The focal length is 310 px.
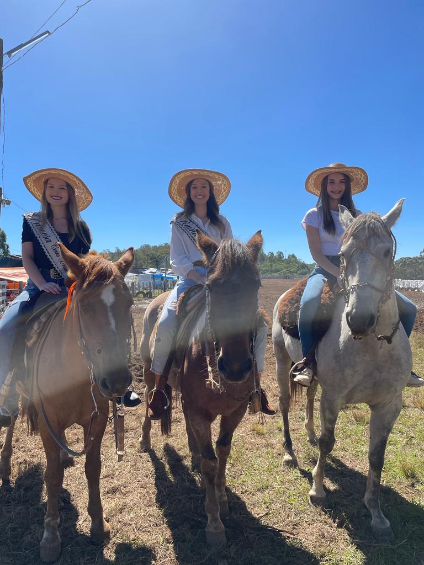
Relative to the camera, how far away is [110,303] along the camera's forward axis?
2365 mm

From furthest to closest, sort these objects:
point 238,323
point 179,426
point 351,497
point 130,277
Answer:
point 130,277, point 179,426, point 351,497, point 238,323

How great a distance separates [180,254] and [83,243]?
1.26 m

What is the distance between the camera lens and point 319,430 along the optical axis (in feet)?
16.4

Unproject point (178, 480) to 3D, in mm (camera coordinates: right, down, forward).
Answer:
(-416, 2467, 3857)

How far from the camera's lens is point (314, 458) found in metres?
4.26

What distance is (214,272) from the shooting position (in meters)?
2.54

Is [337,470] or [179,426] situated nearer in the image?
[337,470]

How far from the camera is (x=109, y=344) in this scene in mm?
2299

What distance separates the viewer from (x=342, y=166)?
407cm

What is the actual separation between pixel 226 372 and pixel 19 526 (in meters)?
2.79

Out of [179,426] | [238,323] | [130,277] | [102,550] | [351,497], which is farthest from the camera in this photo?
[130,277]

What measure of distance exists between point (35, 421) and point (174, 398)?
2349mm

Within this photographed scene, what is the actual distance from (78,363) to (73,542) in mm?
1724

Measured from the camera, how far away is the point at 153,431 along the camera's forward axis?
510 centimetres

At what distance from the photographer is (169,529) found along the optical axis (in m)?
3.08

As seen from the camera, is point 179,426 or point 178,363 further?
point 179,426

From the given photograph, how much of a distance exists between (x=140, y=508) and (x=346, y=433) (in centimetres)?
318

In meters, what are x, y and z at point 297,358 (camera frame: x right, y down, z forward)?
(1.13, 1.00, 4.09)

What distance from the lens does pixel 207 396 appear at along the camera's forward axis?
2.99m

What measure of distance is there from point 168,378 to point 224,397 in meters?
0.95

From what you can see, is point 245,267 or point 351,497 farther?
point 351,497

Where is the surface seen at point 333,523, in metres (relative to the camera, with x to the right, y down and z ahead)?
(1.23, 2.43, 3.12)
